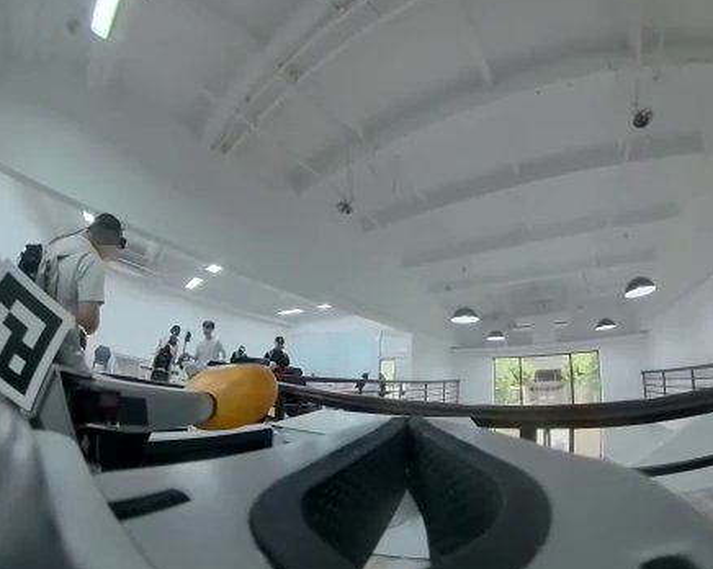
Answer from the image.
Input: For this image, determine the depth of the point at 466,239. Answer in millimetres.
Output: 4453 mm
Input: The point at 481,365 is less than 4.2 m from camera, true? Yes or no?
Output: No
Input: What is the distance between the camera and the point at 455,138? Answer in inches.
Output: 100.3 in
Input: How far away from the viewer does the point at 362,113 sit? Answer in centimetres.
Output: 241.4 cm
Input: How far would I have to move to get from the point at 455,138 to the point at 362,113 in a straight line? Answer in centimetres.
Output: 112.4 cm
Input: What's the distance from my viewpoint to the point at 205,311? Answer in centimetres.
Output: 684.7 cm
